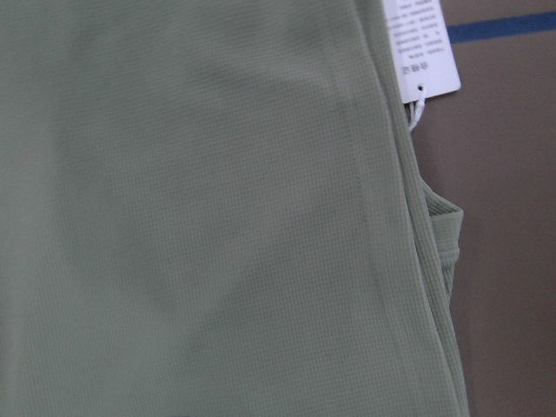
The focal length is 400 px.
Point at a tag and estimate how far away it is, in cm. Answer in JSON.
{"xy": [420, 41], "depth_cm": 21.9}
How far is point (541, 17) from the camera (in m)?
0.214
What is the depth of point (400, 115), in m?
0.212
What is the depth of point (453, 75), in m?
0.217
